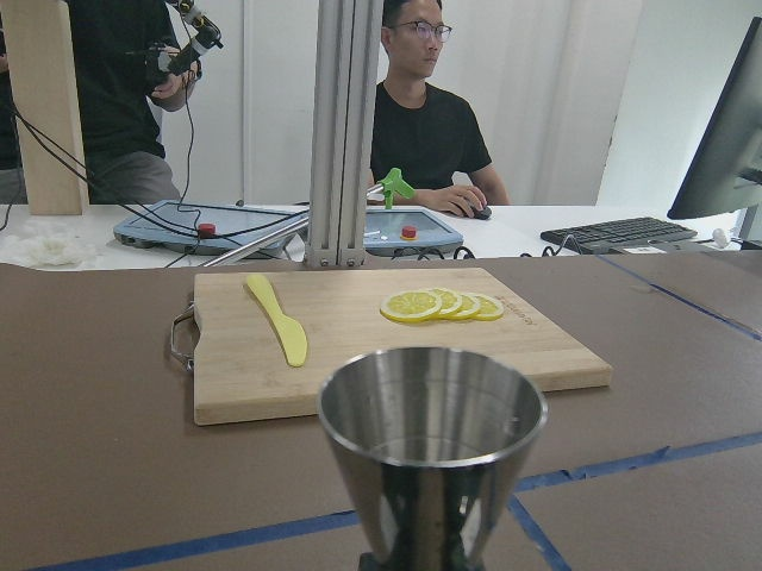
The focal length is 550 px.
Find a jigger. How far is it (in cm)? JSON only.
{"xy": [432, 427], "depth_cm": 21.7}
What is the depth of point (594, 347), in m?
0.530
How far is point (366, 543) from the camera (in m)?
0.289
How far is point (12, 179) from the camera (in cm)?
124.2
